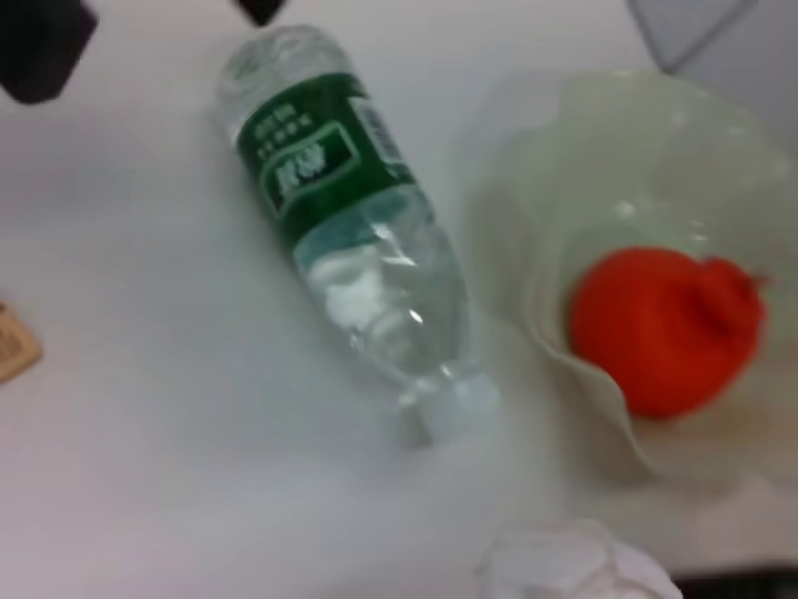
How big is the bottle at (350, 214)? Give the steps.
Actual span ≈ 17.2 cm
Opposite edges: (253, 40), (468, 423)
Span in pixels = √((468 - 253)² + (423 - 40)²) = 439 px
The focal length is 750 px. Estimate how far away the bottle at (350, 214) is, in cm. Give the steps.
Depth = focal length · actual span / span in pixels = 750 · 17.2 / 439 = 29.4 cm
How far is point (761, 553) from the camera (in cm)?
37.4
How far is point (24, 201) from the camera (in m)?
0.292
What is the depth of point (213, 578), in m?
0.271
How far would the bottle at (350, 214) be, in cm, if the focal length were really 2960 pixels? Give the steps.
Depth = focal length · actual span / span in pixels = 2960 · 17.2 / 439 = 116.0 cm
